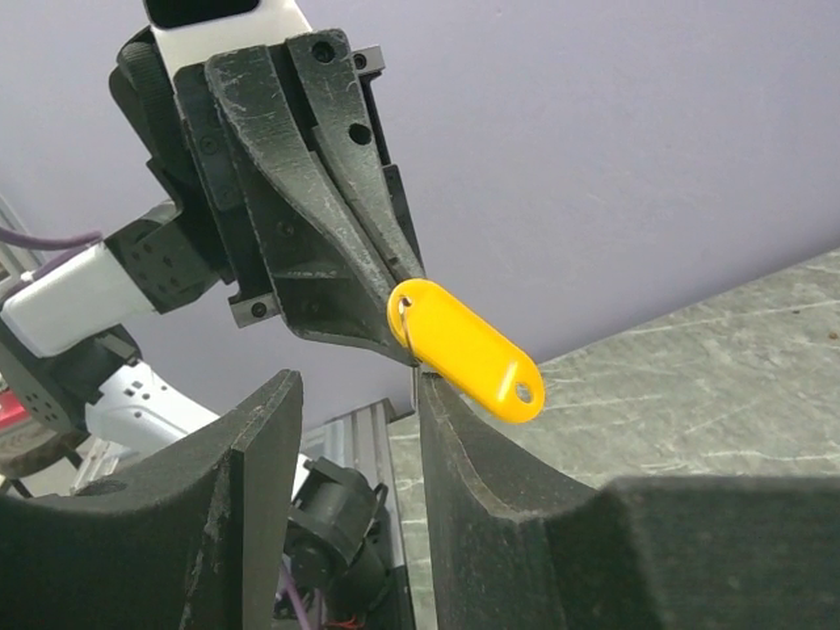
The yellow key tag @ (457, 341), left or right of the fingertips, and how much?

Right by 0.025 meters

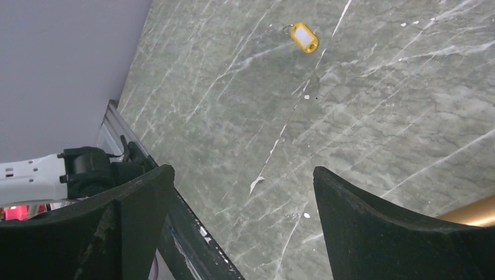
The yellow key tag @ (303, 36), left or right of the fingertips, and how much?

Right by 0.070 meters

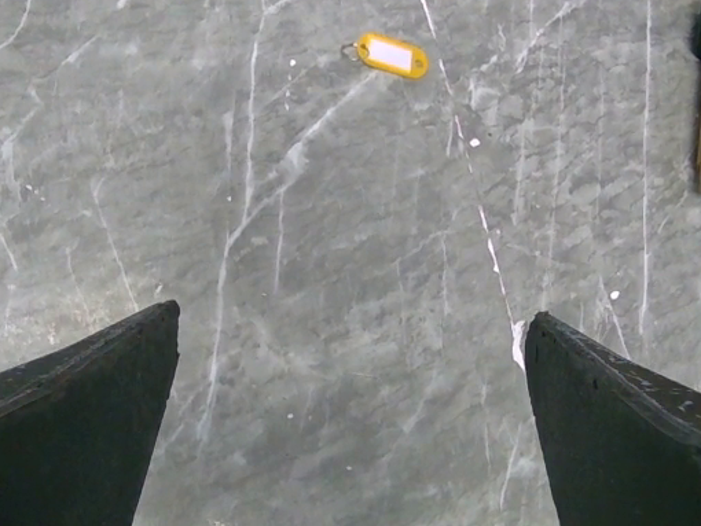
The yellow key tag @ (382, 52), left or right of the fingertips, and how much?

Right by 0.008 meters

